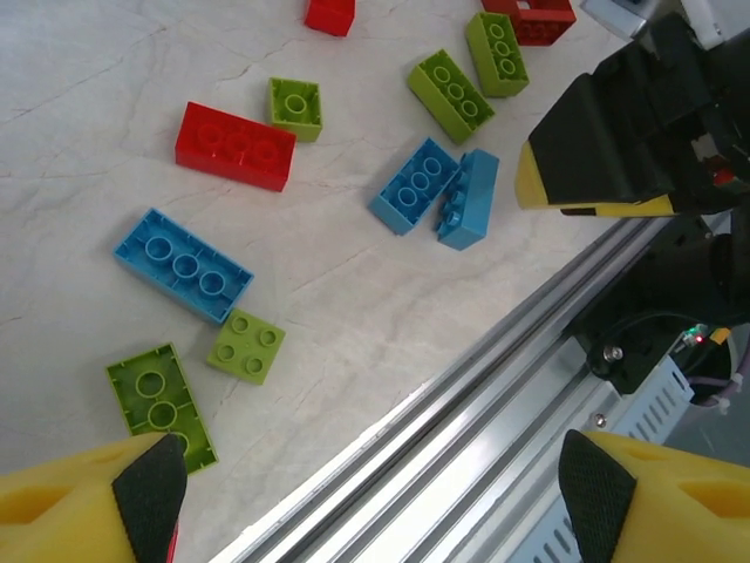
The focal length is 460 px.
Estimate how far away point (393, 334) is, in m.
0.295
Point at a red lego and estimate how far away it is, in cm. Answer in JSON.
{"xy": [219, 143], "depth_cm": 26.2}
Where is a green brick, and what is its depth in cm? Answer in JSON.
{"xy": [149, 384], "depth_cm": 22.2}
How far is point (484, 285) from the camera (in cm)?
32.9
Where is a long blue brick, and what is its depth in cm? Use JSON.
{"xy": [159, 251], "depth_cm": 23.9}
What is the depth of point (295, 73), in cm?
31.6
